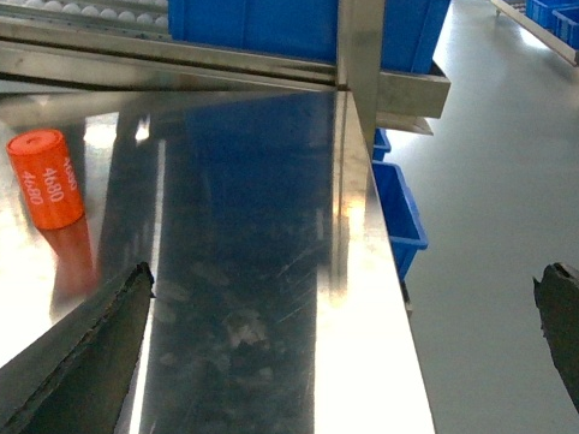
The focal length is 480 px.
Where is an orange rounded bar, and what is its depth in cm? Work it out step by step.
Location: (40, 158)
Edge pixels: (31, 132), (65, 225)
Apparent size = sqrt((65 - 31)^2 + (225 - 132)^2) = 99 px
Actual size ≈ 9.1 cm
Distance from the camera = focal length * actual size / apparent size = 480 * 9.1 / 99 = 44.1 cm
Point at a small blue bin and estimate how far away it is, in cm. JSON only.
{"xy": [407, 237], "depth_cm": 115.6}
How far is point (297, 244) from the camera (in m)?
0.437
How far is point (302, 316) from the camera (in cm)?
36.2
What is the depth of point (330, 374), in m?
0.318
